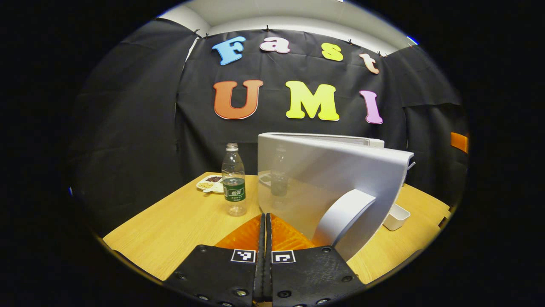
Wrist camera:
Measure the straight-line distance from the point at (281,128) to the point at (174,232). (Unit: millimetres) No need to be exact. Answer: Best guess: 714mm.
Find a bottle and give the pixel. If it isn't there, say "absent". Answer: (233,181)
